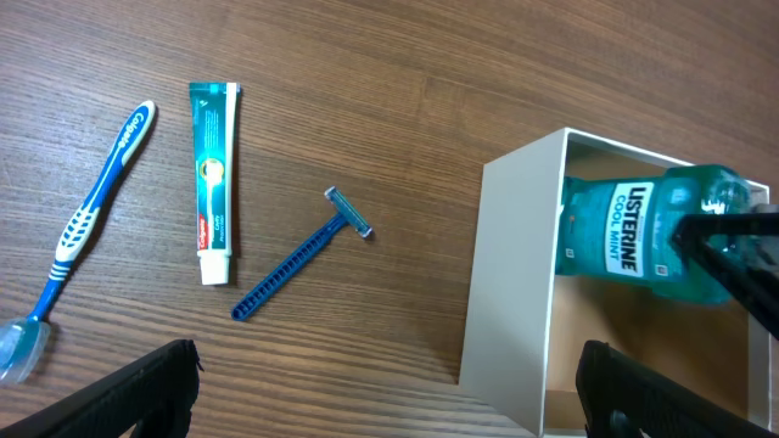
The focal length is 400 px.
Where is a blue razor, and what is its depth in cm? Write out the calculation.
Pixel: (347, 217)
Opposite edges: (240, 320), (354, 206)
Apparent span = √((354 − 240)² + (320 − 206)²) = 161 px
Physical span ≈ 11.1 cm
Depth = focal length × physical span / apparent span = 400 × 11.1 / 161 = 27.6 cm
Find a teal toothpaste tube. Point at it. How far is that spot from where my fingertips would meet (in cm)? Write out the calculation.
Where the fingertips would meet: pixel (386, 359), depth ≈ 9.5 cm
Teal toothpaste tube: pixel (212, 95), depth ≈ 27.8 cm
Ahead = object depth − fingertip depth = 27.8 − 9.5 = 18.3 cm
Right of the fingertips ≈ -12.5 cm
Down from the fingertips ≈ -12.2 cm
Distance = √(ahead² + right² + down²) = √(18.3² + (-12.5)² + (-12.2)²) = 25.3 cm
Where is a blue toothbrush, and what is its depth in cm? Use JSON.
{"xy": [26, 332], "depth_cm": 22.8}
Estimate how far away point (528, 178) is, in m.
0.269
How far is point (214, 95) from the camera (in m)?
0.278
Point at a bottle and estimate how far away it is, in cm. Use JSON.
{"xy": [621, 213], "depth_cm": 22.8}
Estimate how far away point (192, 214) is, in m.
0.272
